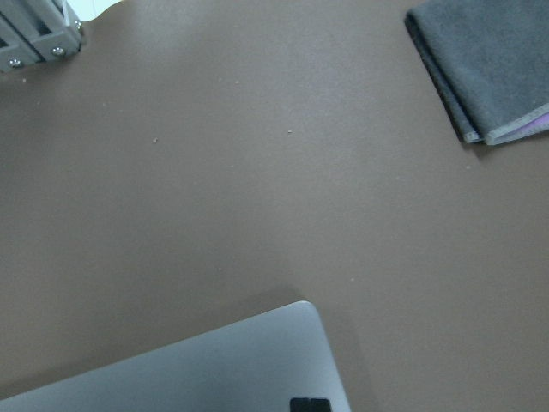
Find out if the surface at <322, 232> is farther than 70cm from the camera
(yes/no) No
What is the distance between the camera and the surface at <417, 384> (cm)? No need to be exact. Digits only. 24
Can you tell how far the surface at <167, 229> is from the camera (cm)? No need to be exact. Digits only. 28
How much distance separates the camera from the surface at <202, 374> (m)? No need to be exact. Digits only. 0.24
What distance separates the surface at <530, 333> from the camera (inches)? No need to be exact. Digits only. 10
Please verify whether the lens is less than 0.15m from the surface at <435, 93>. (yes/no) No
